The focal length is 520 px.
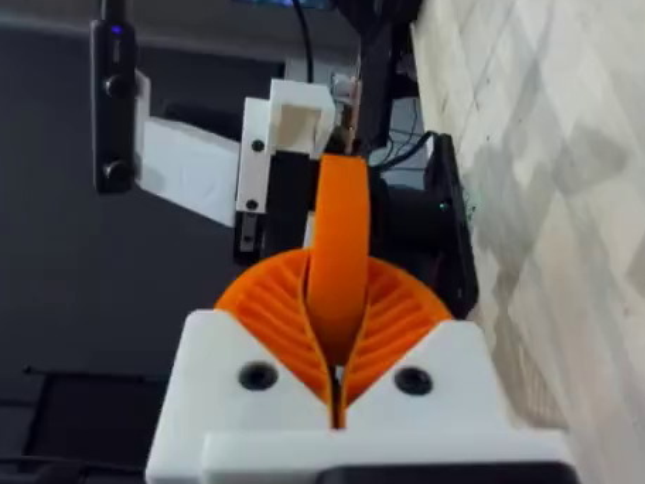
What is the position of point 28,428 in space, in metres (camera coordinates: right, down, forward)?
(-1.069, 0.679, 1.894)

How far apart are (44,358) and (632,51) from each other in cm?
242.2

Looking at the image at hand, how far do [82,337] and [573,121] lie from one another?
2.338 m

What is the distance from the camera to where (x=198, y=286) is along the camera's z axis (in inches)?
96.72

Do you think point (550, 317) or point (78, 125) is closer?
point (550, 317)

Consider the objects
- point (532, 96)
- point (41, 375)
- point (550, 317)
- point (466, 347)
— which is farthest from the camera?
point (41, 375)

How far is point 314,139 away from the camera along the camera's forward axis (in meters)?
0.289

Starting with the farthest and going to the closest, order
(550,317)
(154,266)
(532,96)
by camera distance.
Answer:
(154,266) → (532,96) → (550,317)

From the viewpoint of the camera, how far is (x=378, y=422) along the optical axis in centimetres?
10.5

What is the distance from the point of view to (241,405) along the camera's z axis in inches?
4.23

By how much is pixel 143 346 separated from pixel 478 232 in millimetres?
2095

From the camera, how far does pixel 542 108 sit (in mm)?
354

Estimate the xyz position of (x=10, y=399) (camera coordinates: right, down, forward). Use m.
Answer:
(-1.259, 0.638, 2.097)

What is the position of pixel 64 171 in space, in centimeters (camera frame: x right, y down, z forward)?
(-136.6, -37.2, 272.9)

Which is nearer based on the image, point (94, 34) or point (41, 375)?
point (94, 34)

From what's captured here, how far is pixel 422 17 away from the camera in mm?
723

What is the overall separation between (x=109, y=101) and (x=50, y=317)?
2.242 metres

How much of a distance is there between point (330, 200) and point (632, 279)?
17.7 cm

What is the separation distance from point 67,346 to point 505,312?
2267 millimetres

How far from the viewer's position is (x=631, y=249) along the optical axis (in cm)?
25.1

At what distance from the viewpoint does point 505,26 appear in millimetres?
432

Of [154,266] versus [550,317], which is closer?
[550,317]

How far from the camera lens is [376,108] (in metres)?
0.958
